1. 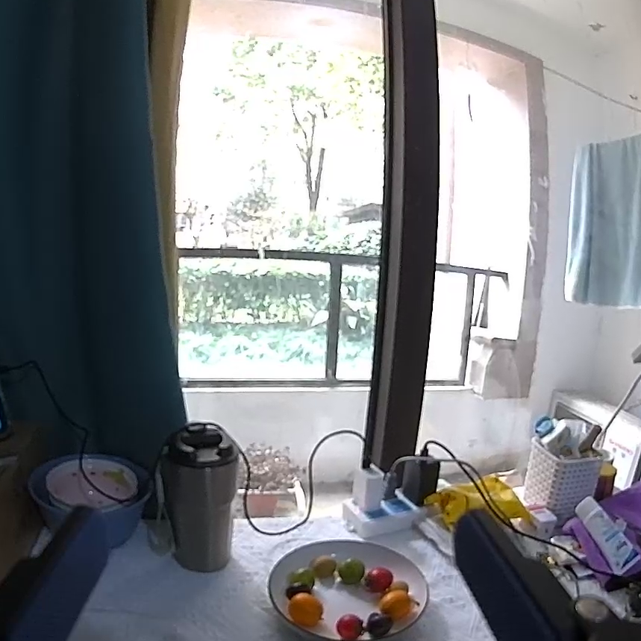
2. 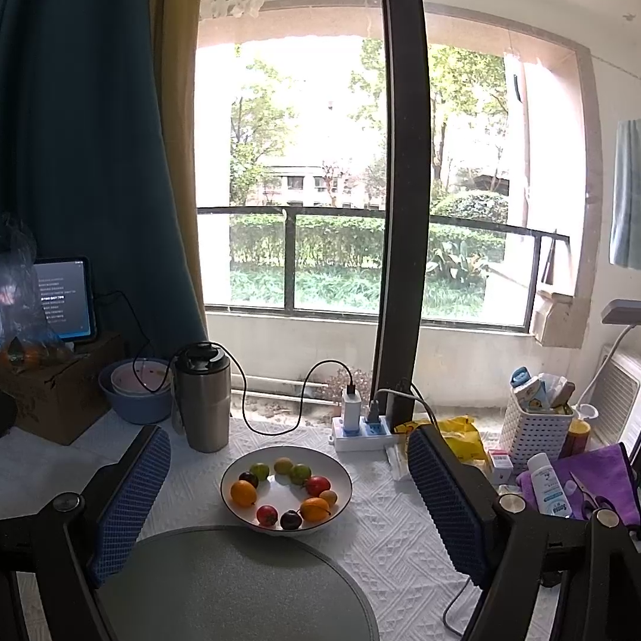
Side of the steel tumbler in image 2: left.
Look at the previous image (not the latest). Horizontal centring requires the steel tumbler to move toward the right.
